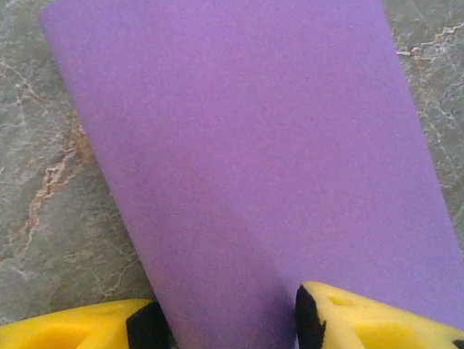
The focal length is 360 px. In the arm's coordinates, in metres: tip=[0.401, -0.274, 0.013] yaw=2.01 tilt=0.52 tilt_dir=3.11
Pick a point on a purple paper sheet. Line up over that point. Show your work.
Purple paper sheet: at (245, 103)
Going straight down, the gripper lands at: (215, 301)
Error right in the image ≈ 0.009 m
Error up in the image ≈ 0.051 m
Image right, in the arm's axes = (cos(yaw), sin(yaw)) = (cos(2.01), sin(2.01)) = (-0.425, 0.905)
Image up, in the arm's axes = (-sin(yaw), cos(yaw)) = (-0.905, -0.425)
Move = error right · image right + error up · image up = 0.009 · (-0.425, 0.905) + 0.051 · (-0.905, -0.425) = (-0.050, -0.014) m
New position = tip + move = (0.401, -0.274) + (-0.050, -0.014) = (0.351, -0.288) m
Length of the move = √((-0.050)² + (-0.014)²) = 0.052 m
Lined up before moving (within 0.02 m)? 0.052 ≥ 0.02, so no
